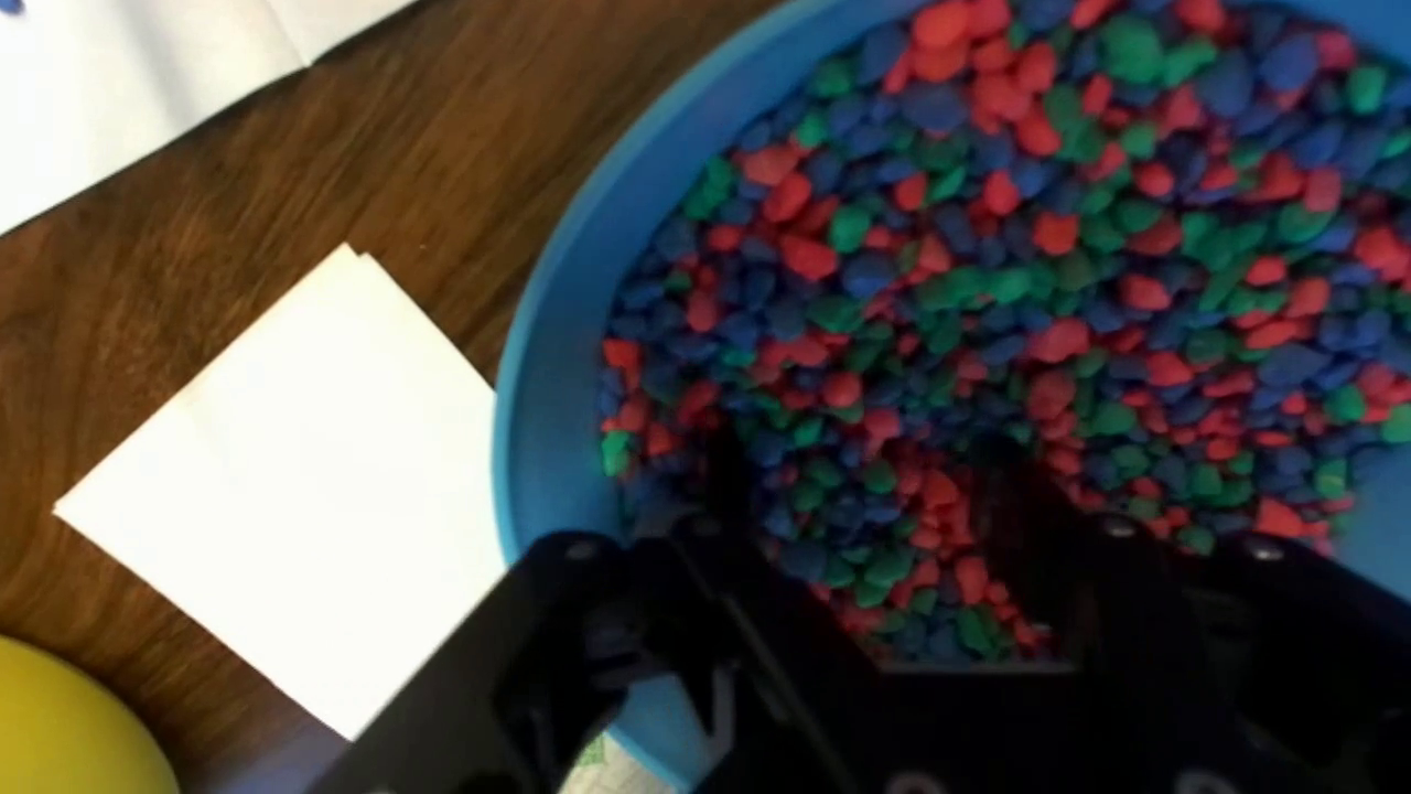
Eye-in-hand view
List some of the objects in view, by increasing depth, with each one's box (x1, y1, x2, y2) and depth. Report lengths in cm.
- blue plastic bowl: [493, 0, 1411, 787], 14.1 cm
- white paper sheet: [0, 0, 410, 234], 16.8 cm
- white paper sheet: [55, 247, 504, 738], 21.2 cm
- yellow round object: [0, 637, 177, 794], 21.8 cm

